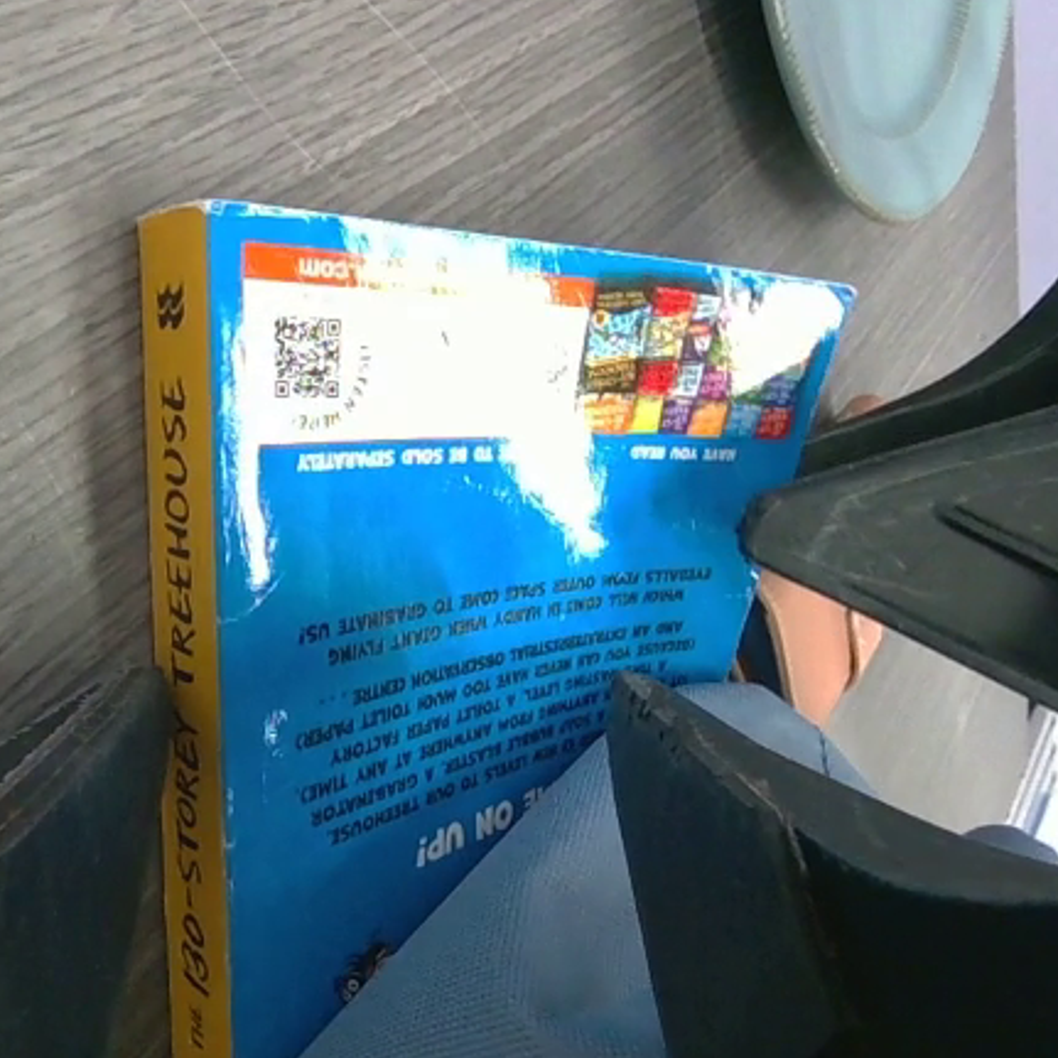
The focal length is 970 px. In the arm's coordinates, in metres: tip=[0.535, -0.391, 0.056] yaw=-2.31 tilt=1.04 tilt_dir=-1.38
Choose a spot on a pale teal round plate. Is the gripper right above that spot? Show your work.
Pale teal round plate: pixel (887, 65)
Where the gripper would land: (362, 669)
Gap right in the image: about 0.231 m
Gap up in the image: about 0.155 m
Image right, in the arm's axes = (cos(yaw), sin(yaw)) = (cos(-2.31), sin(-2.31)) = (-0.674, -0.739)
Image up, in the arm's axes = (-sin(yaw), cos(yaw)) = (0.739, -0.674)
Move = gap right * image right + gap up * image up = 0.231 * (-0.674, -0.739) + 0.155 * (0.739, -0.674) = (-0.041, -0.275) m
New position = tip + move = (0.535, -0.391) + (-0.041, -0.275) = (0.494, -0.666) m
Length of the move = sqrt((-0.041)^2 + (-0.275)^2) = 0.278 m
Lined up (within 0.02 m)? 0.278 >= 0.02, so no
